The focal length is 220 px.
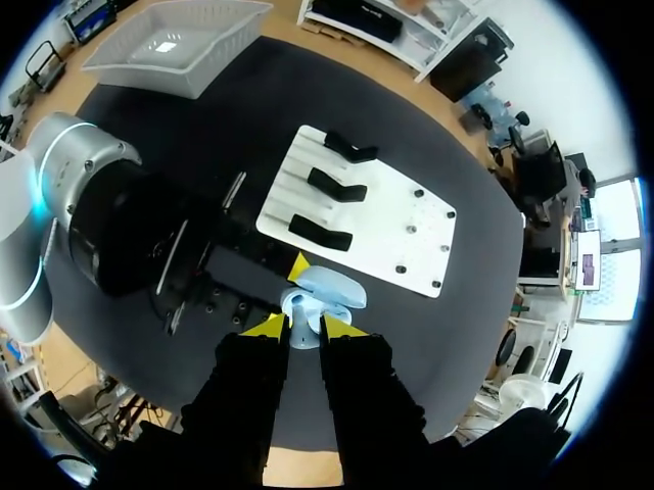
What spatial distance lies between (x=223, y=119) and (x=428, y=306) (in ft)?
1.372

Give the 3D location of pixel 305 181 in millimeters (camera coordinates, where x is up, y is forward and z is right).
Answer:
(71, 262, -10)

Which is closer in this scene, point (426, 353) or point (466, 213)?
point (426, 353)

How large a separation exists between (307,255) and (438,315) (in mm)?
252

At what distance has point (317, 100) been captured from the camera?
28.4cm

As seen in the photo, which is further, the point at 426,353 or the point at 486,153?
the point at 486,153

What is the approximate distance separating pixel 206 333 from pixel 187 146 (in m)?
0.242

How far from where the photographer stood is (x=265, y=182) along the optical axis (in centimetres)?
25.6

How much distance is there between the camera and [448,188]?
0.330 metres

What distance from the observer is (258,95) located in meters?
0.262

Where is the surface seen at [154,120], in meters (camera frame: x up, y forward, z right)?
(0.175, 0.221, -0.235)

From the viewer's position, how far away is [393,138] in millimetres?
310

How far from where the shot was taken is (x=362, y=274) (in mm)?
277

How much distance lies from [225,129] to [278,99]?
0.091 metres

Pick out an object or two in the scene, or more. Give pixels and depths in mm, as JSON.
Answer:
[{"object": "white board", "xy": [379, 227], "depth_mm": 282}]

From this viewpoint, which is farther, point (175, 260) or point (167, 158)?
point (167, 158)

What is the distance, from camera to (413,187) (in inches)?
11.93

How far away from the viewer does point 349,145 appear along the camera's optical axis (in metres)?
0.264
